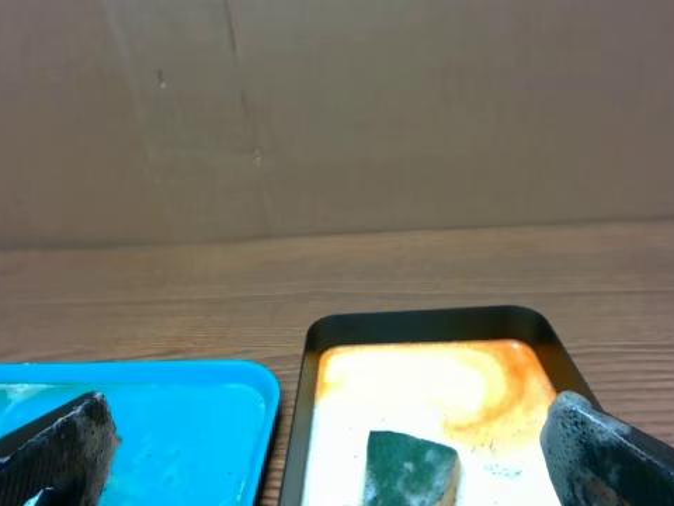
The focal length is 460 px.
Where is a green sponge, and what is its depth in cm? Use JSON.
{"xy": [410, 464], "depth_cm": 25.7}
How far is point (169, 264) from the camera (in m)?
0.612
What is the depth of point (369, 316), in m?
0.381
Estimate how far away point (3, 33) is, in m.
0.558
